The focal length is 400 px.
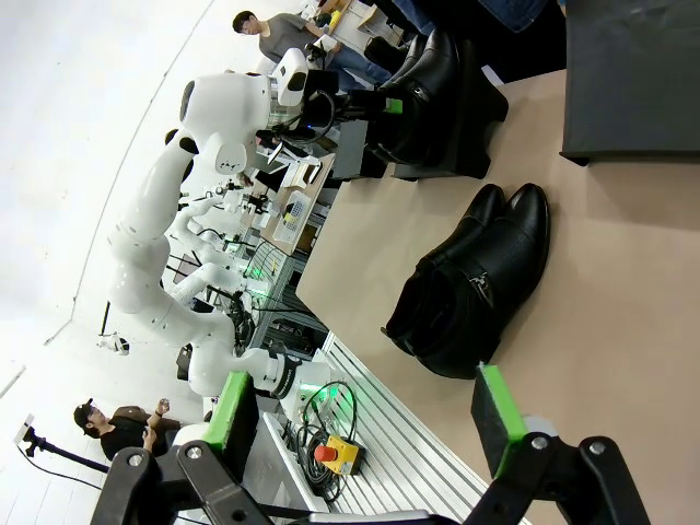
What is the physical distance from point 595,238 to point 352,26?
9.972 feet

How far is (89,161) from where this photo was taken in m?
2.896

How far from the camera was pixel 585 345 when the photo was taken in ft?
1.247

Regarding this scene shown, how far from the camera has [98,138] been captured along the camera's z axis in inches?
112.83

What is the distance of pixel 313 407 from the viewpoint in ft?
3.336

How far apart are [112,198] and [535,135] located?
346.9cm

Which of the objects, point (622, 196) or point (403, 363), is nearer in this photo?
point (622, 196)

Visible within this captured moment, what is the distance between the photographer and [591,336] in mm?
378

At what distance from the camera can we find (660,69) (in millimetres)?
272

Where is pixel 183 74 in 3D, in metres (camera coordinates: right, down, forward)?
(-1.384, -1.719, 2.945)

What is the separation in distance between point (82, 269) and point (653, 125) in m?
3.952

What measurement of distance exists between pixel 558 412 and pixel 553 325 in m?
0.104

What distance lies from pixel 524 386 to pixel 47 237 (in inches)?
153.25

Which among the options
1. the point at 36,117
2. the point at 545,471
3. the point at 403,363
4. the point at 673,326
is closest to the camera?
the point at 545,471

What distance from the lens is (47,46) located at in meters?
2.411

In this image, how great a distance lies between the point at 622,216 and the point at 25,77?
4161 mm

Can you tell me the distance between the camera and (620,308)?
1.164ft

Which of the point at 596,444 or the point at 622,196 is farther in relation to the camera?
the point at 622,196

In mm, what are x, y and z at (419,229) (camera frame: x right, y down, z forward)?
(136, -83, 708)

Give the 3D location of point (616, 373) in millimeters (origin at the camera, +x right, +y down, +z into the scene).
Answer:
(280, 101, 335)

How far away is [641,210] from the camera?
35.5 cm

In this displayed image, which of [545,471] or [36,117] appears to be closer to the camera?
[545,471]

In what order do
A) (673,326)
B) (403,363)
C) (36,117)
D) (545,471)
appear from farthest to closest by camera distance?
(36,117), (403,363), (673,326), (545,471)
